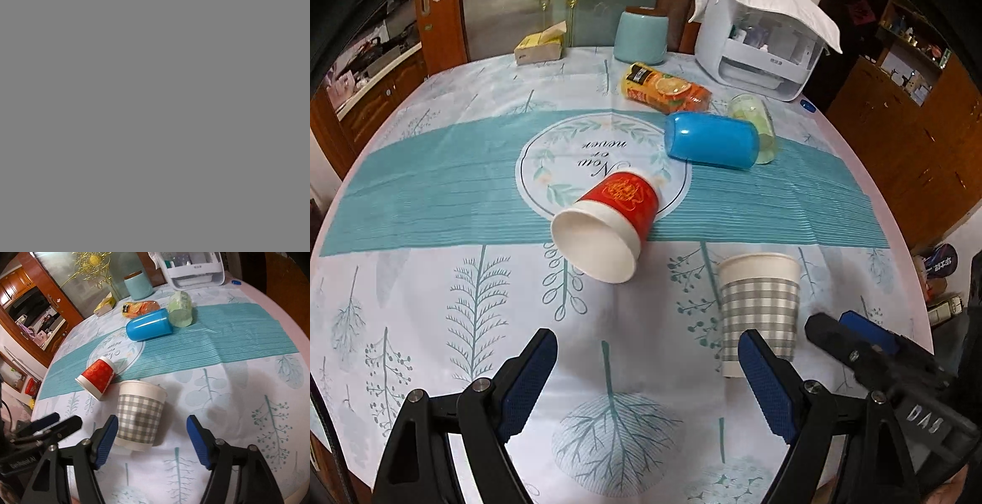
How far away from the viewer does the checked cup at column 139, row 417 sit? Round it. 14 cm
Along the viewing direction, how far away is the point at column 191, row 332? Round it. 27 cm
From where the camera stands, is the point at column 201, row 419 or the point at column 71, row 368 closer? the point at column 201, row 419
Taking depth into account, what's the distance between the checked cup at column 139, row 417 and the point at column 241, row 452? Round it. 12 cm
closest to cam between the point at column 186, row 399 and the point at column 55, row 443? the point at column 55, row 443
